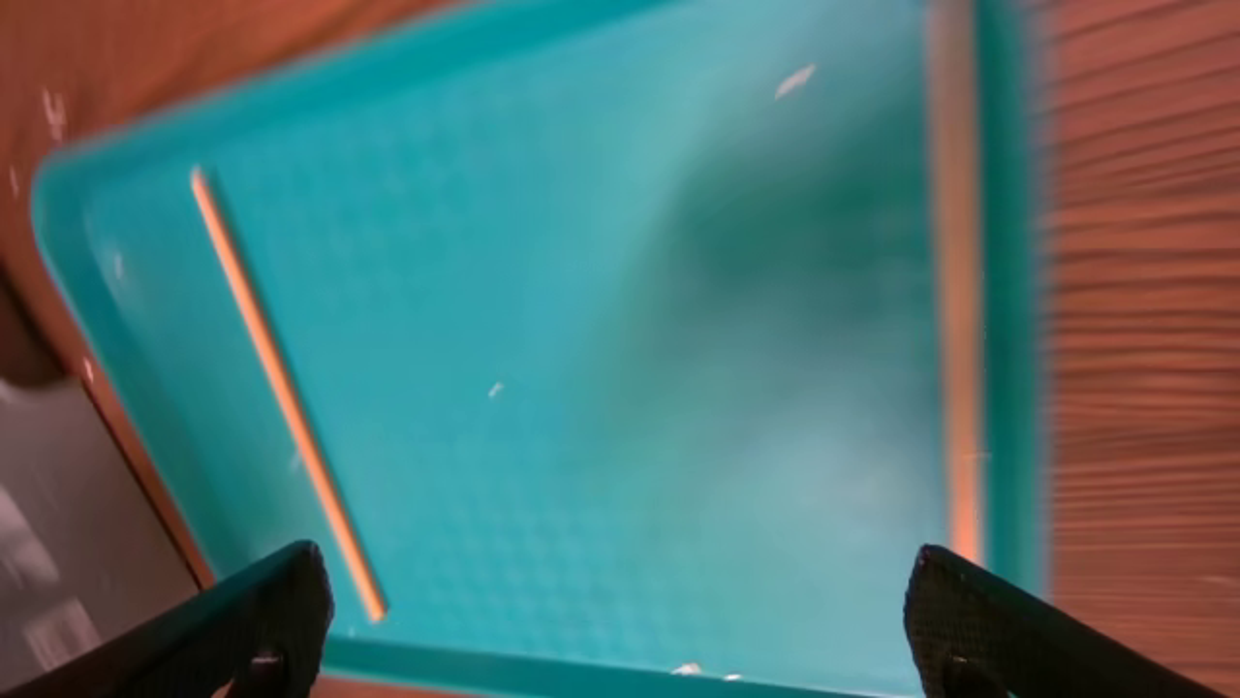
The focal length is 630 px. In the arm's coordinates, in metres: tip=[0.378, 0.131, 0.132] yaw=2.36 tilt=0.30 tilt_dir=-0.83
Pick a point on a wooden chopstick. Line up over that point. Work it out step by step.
Wooden chopstick: at (221, 241)
Going straight down, the gripper lands at: (736, 292)
Offset right in the image ~ -0.233 m
Offset up in the image ~ -0.002 m
Image right, in the arm's axes = (cos(yaw), sin(yaw)) = (cos(2.36), sin(2.36)) = (-0.710, 0.704)
Image up, in the arm's axes = (-sin(yaw), cos(yaw)) = (-0.704, -0.710)
Move = offset right * image right + offset up * image up = -0.233 * (-0.710, 0.704) + (-0.002) * (-0.704, -0.710) = (0.167, -0.163) m
Goal = tip + move = (0.378, 0.131) + (0.167, -0.163) = (0.545, -0.032) m
Distance to move = sqrt(0.167**2 + (-0.163)**2) = 0.233 m
Lined up already (within 0.02 m)? 0.233 >= 0.02, so no
